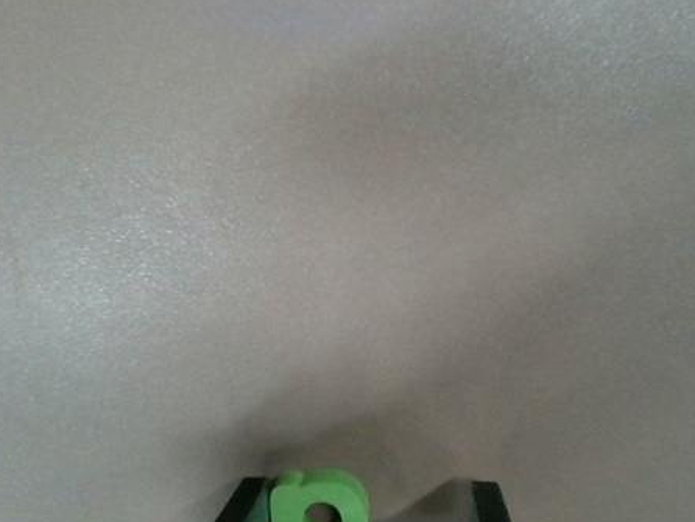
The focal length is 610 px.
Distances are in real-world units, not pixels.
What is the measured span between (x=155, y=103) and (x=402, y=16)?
0.061 m

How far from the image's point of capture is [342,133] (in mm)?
147

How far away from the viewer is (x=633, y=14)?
0.461ft

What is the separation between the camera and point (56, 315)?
15.5cm

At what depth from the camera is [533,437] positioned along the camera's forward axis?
15.4 centimetres

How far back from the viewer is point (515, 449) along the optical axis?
0.507ft

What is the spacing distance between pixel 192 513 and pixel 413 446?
0.061 metres

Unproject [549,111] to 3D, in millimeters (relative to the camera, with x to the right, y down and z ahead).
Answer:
(49, -36, 144)

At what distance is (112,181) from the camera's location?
0.494 feet

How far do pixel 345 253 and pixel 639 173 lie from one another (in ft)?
0.248

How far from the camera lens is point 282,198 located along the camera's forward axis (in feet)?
0.490

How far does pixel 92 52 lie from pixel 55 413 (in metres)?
0.089

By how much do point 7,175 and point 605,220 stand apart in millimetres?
145

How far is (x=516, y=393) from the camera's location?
0.501ft

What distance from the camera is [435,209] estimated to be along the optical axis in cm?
14.8

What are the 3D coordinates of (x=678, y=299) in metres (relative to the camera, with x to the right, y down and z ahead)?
(0.086, 0.010, 0.148)

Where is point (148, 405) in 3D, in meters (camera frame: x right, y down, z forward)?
(-0.050, 0.037, 0.157)

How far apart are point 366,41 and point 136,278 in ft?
0.261
